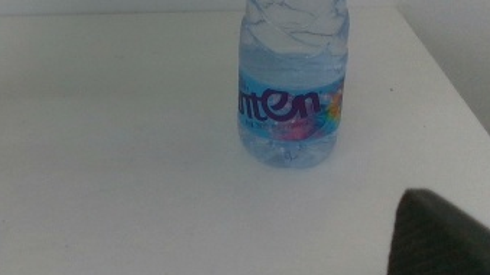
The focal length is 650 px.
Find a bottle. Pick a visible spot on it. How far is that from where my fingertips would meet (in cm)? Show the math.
Where the fingertips would meet: pixel (194, 236), depth ≈ 11.9 cm
Bottle: pixel (297, 20), depth ≈ 36.5 cm
Ahead = object depth - fingertip depth = 36.5 - 11.9 = 24.6 cm
Right of the fingertips ≈ 7.1 cm
Down from the fingertips ≈ -5.5 cm
Total distance = sqrt(ahead^2 + right^2 + down^2) = sqrt(24.6^2 + 7.1^2 + (-5.5)^2) = 26.2 cm
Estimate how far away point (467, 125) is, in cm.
45.3
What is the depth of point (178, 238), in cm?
36.0
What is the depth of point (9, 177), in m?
0.41
